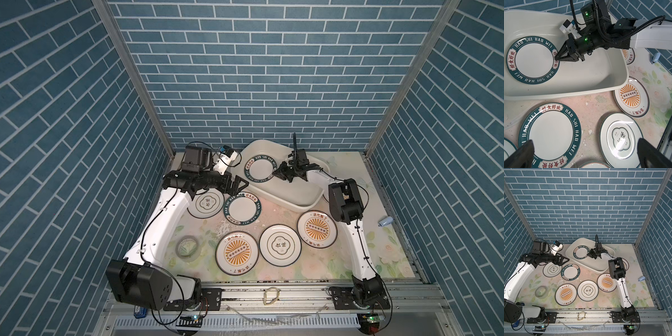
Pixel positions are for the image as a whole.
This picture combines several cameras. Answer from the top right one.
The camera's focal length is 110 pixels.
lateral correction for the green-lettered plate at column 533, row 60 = left
